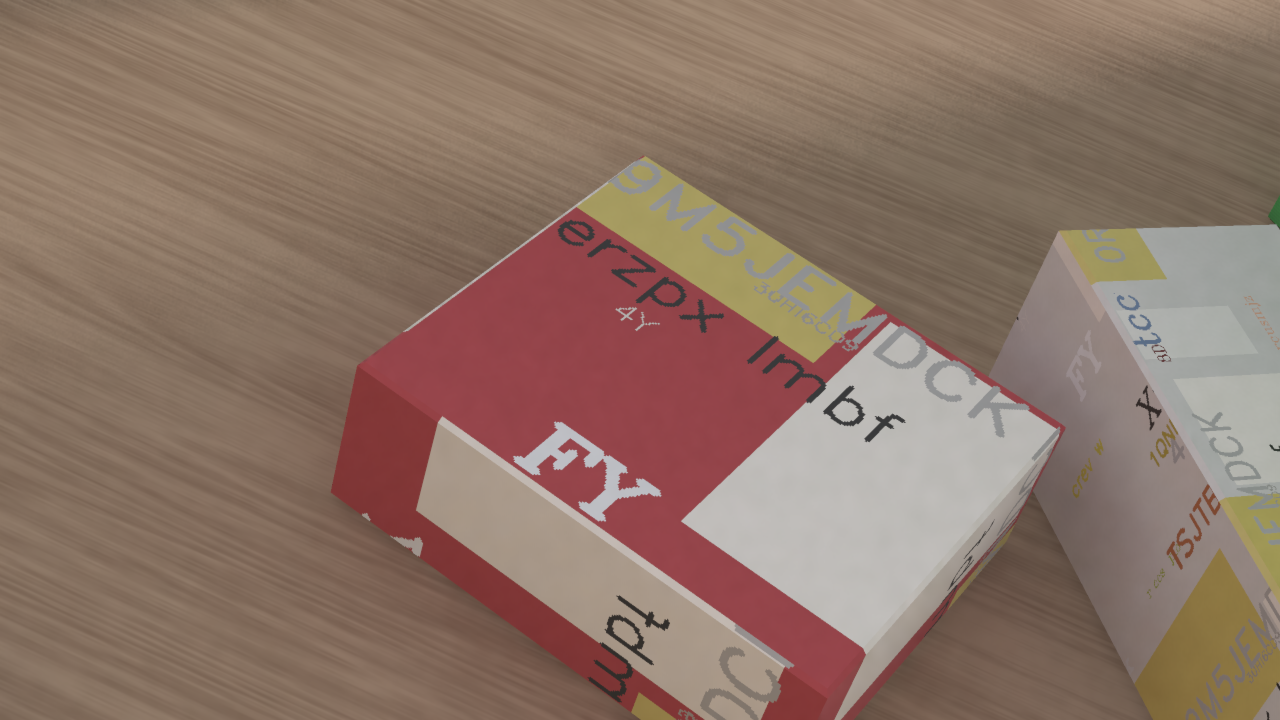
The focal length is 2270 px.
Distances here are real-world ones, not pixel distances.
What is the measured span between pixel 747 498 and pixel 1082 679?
0.070 m

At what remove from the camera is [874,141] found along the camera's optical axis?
0.450m

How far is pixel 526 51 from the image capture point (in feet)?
1.456

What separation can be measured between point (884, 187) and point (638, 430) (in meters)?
0.124

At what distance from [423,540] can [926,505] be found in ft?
0.249

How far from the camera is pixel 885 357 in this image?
0.359m

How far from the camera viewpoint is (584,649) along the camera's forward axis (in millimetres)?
333

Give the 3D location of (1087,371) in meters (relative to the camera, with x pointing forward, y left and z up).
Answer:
(0.370, -0.073, -0.002)

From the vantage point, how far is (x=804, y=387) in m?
0.349

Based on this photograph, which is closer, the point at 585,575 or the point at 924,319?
the point at 585,575

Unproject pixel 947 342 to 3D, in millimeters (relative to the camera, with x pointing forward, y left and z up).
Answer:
(411, -56, 3)

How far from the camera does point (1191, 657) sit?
34.7cm

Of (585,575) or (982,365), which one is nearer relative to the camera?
(585,575)

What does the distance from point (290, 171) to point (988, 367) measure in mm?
130

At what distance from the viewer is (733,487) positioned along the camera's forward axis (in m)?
0.331

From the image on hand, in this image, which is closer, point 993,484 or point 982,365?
point 993,484

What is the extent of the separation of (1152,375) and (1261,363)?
0.83 inches

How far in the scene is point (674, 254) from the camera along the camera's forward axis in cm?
36.5

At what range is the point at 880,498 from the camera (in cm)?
33.6

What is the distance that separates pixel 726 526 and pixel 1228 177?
19.2 centimetres

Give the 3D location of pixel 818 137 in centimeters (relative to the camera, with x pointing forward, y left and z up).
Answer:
(44.6, -3.5, 4.4)
